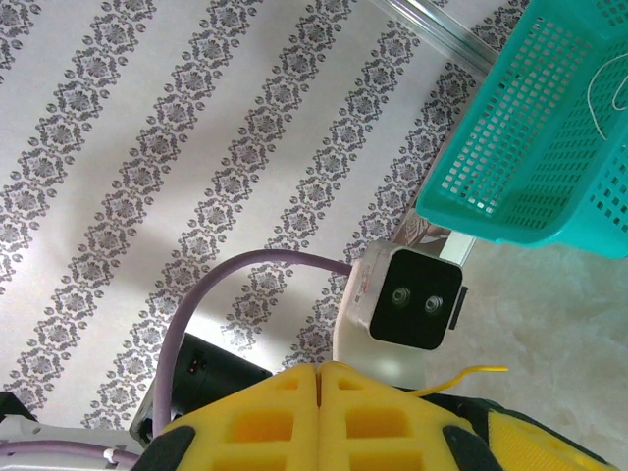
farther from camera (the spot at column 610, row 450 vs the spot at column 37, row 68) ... The spot at column 37, row 68.
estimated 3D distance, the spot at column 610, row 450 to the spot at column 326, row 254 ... 0.490 m.
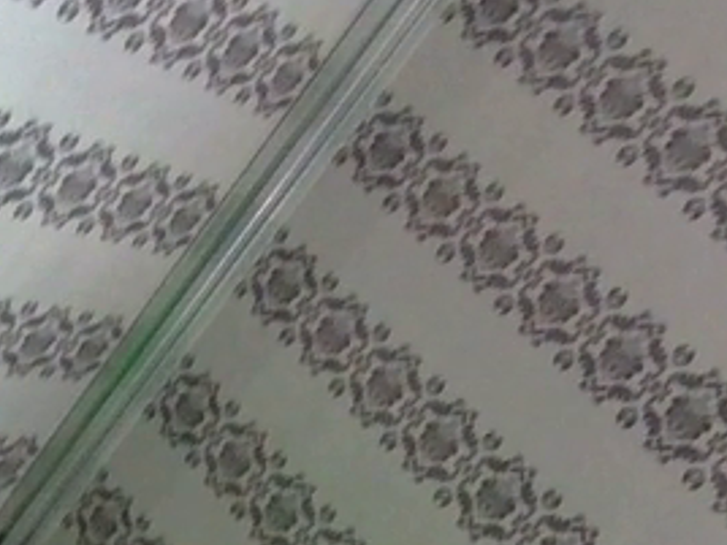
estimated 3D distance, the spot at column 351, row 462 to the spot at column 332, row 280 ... 0.141 m.
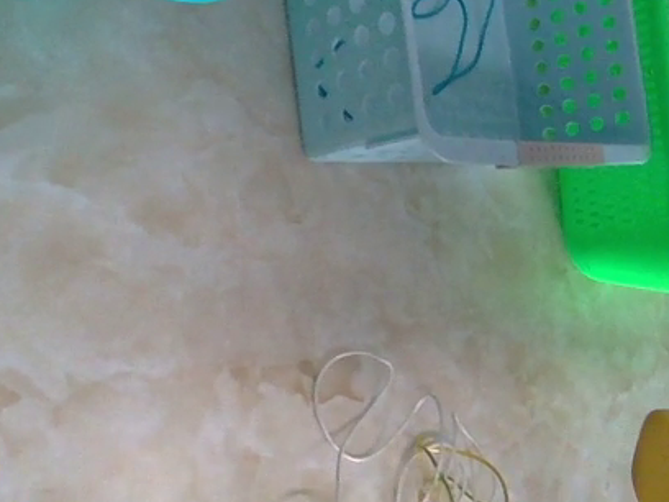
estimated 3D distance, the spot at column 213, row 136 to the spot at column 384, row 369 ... 0.148 m.
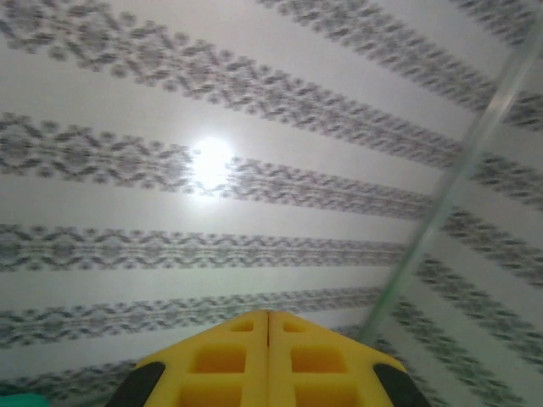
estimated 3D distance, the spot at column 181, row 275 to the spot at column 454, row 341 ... 0.636 m.
